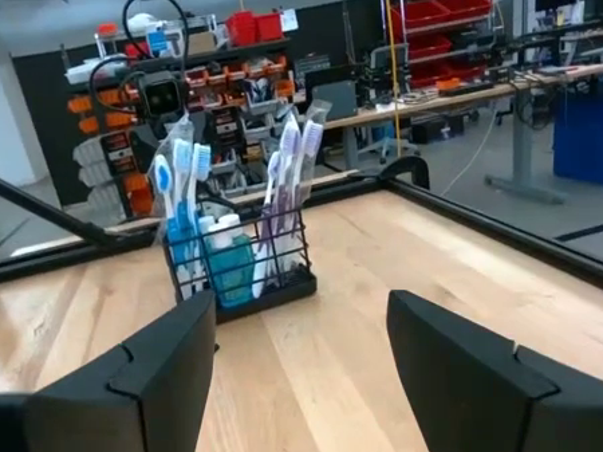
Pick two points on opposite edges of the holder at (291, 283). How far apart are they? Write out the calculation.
Real span: about 15.0 cm
Edge pixels: (173, 285), (307, 251)
Apparent span = sqrt((307 - 173)^2 + (285 - 251)^2) = 138 px
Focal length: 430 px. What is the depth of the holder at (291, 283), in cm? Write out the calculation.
Depth = focal length * real span / apparent span = 430 * 15.0 / 138 = 46.7 cm
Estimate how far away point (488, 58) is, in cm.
326.6
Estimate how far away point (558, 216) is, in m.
2.531
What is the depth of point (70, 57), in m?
3.904
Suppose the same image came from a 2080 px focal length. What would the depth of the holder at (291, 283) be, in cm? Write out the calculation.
Depth = focal length * real span / apparent span = 2080 * 15.0 / 138 = 226.1 cm
